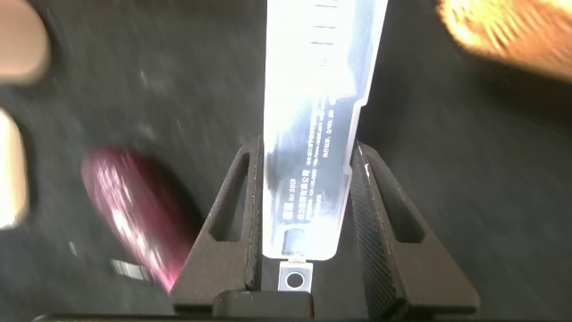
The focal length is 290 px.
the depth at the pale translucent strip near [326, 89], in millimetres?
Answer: 105 mm.
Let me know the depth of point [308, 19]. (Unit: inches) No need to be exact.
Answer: 4 in.
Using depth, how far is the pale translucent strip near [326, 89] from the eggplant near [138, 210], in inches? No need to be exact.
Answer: 5 in.
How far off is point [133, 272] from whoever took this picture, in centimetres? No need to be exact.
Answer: 23 cm.
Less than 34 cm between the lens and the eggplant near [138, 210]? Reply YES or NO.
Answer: YES.
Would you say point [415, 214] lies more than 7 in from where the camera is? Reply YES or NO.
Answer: NO.
